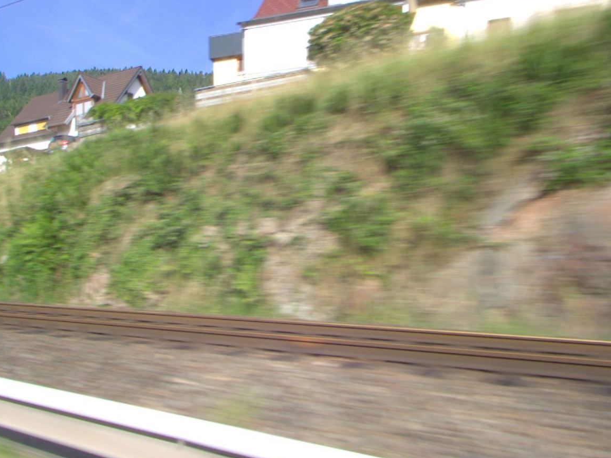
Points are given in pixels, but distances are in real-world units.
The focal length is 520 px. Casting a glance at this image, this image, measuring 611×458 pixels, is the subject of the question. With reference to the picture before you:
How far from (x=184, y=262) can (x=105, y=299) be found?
2.68 meters

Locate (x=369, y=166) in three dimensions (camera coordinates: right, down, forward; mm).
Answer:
(1213, -1154, 10299)

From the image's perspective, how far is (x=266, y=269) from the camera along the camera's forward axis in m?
10.2

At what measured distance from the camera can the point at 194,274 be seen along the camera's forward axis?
11224 mm

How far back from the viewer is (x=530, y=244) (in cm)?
824

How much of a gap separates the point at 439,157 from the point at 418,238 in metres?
1.47

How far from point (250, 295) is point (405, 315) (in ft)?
10.3

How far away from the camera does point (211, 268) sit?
10730mm

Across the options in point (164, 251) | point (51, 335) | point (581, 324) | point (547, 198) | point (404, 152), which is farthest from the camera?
point (164, 251)

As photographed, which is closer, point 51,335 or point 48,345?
point 48,345

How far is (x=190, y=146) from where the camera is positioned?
12.3m

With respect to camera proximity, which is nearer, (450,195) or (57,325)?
(57,325)

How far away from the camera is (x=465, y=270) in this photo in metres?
8.50

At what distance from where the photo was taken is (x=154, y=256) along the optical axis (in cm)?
1168

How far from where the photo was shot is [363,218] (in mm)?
9643

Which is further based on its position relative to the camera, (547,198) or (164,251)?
(164,251)

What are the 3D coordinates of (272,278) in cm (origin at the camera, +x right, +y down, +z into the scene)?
(-66, 92, 1009)

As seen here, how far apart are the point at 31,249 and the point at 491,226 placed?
11.2 metres

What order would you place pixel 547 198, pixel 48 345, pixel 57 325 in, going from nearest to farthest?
pixel 48 345 → pixel 57 325 → pixel 547 198

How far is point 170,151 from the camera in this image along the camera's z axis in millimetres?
12855

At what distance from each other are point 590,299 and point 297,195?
16.8ft

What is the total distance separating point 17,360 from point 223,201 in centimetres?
633

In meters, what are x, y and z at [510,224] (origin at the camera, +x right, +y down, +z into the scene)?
(3.19, -0.06, 8.53)
